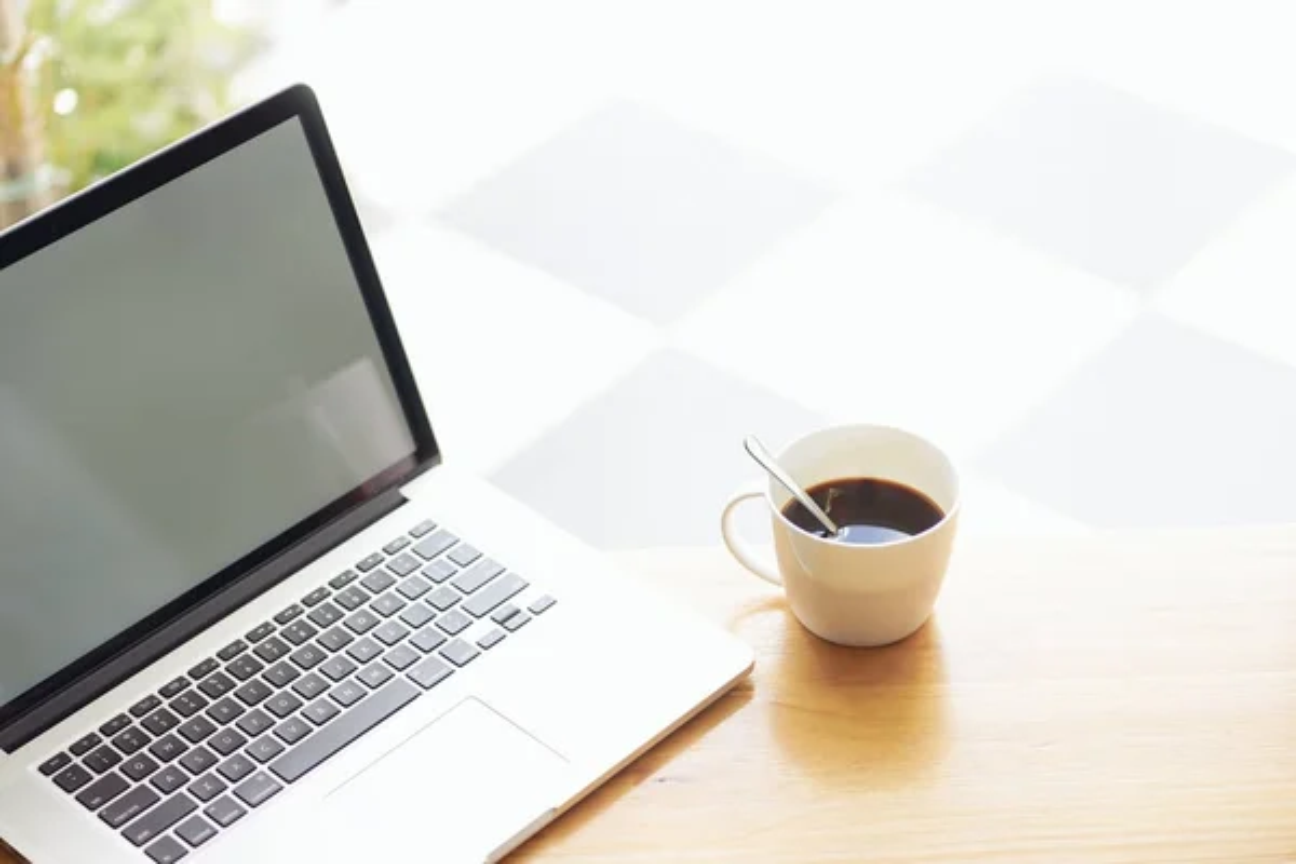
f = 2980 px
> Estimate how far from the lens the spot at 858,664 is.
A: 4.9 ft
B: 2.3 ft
A
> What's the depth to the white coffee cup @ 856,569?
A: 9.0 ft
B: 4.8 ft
B
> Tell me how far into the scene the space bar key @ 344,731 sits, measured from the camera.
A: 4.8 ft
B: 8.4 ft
A
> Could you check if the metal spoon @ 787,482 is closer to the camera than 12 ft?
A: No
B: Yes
B
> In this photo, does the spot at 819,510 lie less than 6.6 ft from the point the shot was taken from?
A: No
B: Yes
B
